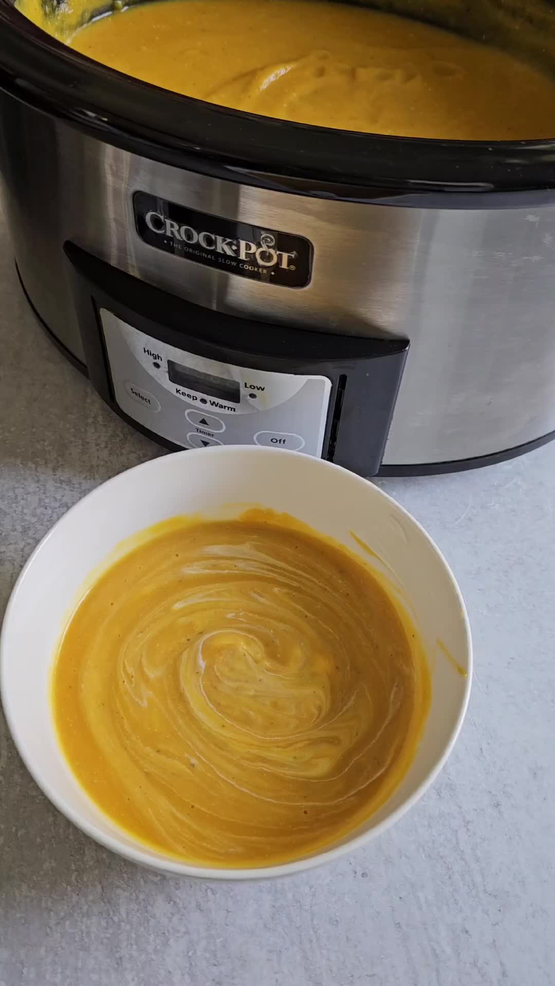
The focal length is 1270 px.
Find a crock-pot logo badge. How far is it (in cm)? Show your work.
Pixel: (224, 244)
Edge pixels: (135, 214), (309, 269)
Size in pixels = √((309 - 135)² + (269 - 214)²) = 182 px
Real size ≈ 8.0 cm
Distance = focal length × real size / size in pixels = 1270 × 8.0 / 182 = 55.8 cm
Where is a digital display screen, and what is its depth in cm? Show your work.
Pixel: (204, 382)
Edge pixels: (168, 370), (240, 394)
Size in pixels = √((240 - 168)² + (394 - 370)²) = 76 px
Real size ≈ 3.7 cm
Distance = focal length × real size / size in pixels = 1270 × 3.7 / 76 = 61.8 cm
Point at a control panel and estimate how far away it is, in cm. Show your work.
Pixel: (211, 394)
Edge pixels: (109, 363), (324, 428)
Size in pixels = √((324 - 109)² + (428 - 363)²) = 225 px
Real size ≈ 11.1 cm
Distance = focal length × real size / size in pixels = 1270 × 11.1 / 225 = 62.7 cm
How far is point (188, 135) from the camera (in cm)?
51.0
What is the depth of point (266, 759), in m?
0.56
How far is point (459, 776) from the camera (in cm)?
60.4
